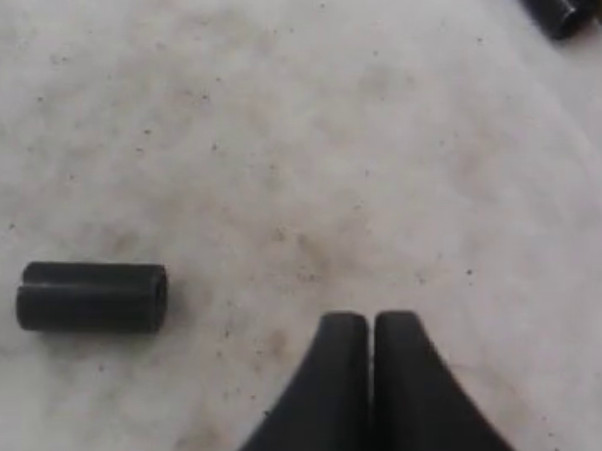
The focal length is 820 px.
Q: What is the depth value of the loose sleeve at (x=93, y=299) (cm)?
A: 21.3cm
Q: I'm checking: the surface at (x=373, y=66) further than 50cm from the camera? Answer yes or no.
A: no
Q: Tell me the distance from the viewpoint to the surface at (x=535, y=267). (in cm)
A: 22.7cm
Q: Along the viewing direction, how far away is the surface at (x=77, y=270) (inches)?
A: 8.6in
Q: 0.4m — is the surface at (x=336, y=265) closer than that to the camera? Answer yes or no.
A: yes
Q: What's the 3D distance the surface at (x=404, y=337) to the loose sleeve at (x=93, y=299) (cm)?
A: 12.5cm
